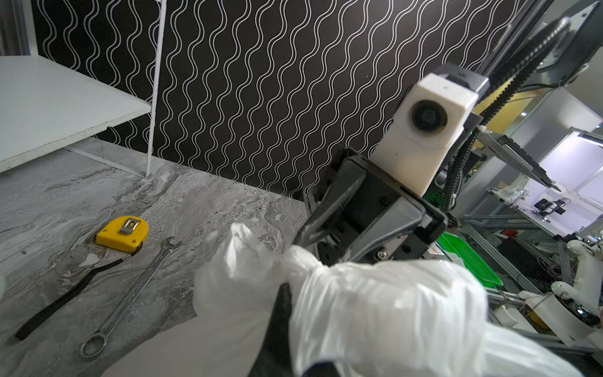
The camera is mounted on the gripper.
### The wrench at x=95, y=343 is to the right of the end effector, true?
No.

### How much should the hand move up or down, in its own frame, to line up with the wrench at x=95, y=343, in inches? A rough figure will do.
Down by 7 in.

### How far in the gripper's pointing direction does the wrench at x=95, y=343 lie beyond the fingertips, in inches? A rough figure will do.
About 3 in.

